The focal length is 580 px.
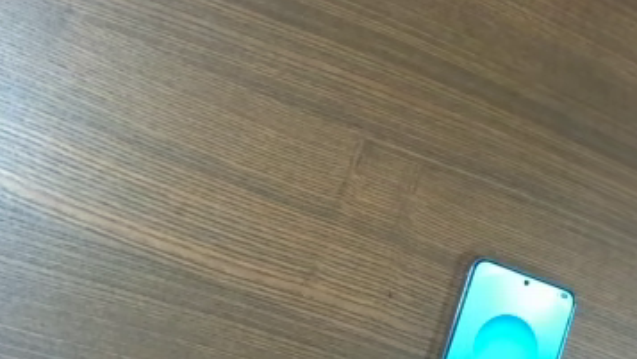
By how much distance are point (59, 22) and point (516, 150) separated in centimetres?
26.1

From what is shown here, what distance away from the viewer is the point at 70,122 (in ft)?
1.002

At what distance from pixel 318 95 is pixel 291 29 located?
3.9cm

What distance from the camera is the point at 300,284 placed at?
0.314m

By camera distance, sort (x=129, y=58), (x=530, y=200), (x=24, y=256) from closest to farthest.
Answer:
(x=24, y=256)
(x=129, y=58)
(x=530, y=200)

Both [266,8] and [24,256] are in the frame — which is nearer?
[24,256]

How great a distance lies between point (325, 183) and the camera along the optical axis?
323mm

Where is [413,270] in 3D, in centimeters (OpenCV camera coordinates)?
(5.5, 5.2, 32.5)

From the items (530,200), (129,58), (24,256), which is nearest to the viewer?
(24,256)

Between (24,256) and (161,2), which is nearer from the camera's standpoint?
(24,256)

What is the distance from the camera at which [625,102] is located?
0.363 metres

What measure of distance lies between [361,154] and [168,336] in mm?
142

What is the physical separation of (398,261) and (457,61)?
0.124 m

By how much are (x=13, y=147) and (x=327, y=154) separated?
15.8 centimetres

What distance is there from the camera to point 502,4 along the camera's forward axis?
356 millimetres

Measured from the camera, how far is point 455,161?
13.31 inches

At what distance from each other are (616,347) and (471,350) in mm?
102

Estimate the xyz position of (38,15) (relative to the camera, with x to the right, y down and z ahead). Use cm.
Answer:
(-14.1, -8.2, 31.0)

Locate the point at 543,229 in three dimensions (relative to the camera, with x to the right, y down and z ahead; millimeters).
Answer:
(138, 30, 342)

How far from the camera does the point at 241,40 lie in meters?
0.326

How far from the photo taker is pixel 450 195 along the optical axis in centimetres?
33.5

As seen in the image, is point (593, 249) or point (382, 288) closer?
point (382, 288)

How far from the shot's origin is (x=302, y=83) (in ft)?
1.078
